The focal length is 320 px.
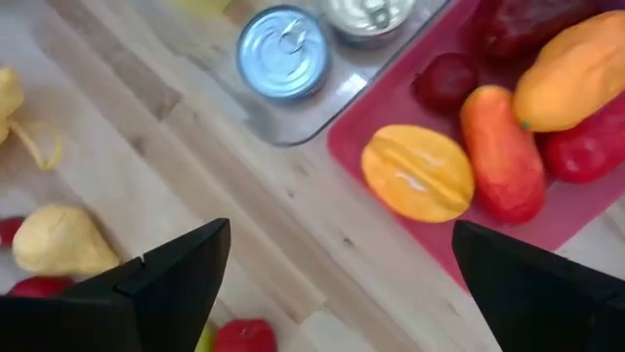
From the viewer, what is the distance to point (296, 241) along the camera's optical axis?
331 millimetres

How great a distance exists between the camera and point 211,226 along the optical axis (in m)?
0.10

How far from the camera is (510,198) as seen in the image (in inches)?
9.84

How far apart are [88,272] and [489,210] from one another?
401 mm

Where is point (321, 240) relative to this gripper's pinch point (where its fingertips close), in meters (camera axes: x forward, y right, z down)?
(0.218, -0.001, 0.046)

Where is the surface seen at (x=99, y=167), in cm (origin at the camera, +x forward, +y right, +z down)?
(35.8, -24.3, -1.1)

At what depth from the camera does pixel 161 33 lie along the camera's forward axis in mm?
344

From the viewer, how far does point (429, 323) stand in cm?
31.5

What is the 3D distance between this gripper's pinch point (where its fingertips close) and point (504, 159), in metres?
0.20

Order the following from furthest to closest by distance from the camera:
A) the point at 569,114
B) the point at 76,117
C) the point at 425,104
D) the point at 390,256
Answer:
1. the point at 76,117
2. the point at 390,256
3. the point at 425,104
4. the point at 569,114

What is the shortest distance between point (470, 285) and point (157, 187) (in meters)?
0.34

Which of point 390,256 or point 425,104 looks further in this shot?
point 390,256

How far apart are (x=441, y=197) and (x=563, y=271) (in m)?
0.19

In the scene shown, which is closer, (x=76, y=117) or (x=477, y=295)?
(x=477, y=295)

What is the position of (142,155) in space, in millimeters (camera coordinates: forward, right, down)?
(350, -189, -24)

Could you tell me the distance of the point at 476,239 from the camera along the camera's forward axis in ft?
0.30

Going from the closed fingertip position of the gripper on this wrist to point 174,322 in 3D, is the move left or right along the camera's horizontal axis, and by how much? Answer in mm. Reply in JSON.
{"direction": "left", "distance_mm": 42}

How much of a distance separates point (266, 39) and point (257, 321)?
0.28m

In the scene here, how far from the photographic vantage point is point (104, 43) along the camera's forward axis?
13.90 inches

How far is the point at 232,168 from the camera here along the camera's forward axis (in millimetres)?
338

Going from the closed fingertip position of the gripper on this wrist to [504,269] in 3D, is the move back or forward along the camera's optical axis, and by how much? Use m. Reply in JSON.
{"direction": "back", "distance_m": 0.028}

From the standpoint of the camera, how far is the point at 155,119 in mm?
347

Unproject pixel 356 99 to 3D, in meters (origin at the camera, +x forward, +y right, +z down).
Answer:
(0.318, 0.045, -0.078)

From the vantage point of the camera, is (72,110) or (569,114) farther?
(72,110)

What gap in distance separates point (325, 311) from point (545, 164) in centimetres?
24.5

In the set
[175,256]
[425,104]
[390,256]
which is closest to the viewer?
[175,256]

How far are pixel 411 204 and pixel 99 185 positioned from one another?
1.113 ft
